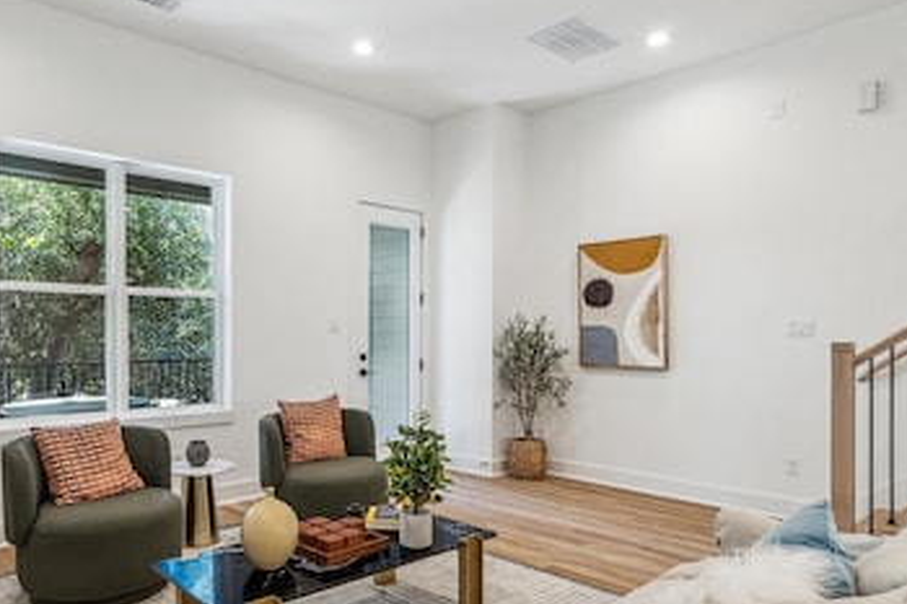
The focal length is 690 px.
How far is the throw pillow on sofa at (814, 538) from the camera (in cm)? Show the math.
Opposite edges: (775, 525), (855, 593)
Actual size ≈ 25.2 cm
Size in pixels = √((855 - 775)² + (593 - 525)²) = 105 px
Distance = focal length × actual size / size in pixels = 690 × 25.2 / 105 = 165.6 cm
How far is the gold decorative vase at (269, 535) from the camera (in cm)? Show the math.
Opposite edges: (269, 489), (269, 571)
Actual size ≈ 29.3 cm
Size in pixels = 571 - 489 = 82 px
Distance = focal length × actual size / size in pixels = 690 × 29.3 / 82 = 246.5 cm
